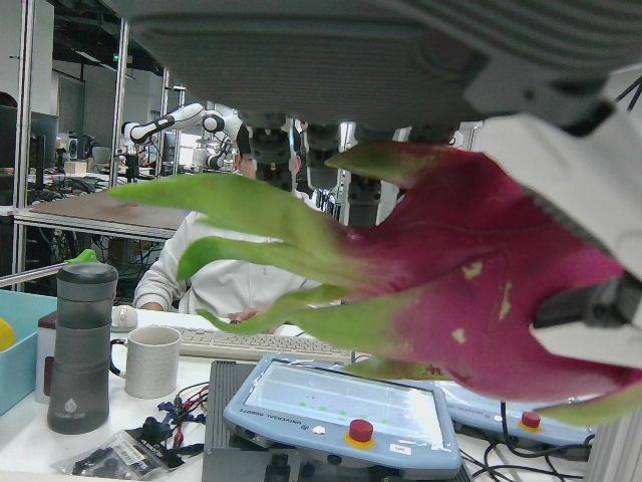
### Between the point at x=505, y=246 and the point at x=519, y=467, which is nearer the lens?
the point at x=505, y=246

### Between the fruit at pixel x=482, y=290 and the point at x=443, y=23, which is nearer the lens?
the point at x=443, y=23

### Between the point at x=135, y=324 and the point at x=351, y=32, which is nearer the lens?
the point at x=351, y=32

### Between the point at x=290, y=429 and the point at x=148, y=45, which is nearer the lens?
the point at x=148, y=45

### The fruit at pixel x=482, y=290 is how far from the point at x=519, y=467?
around 73.3 centimeters

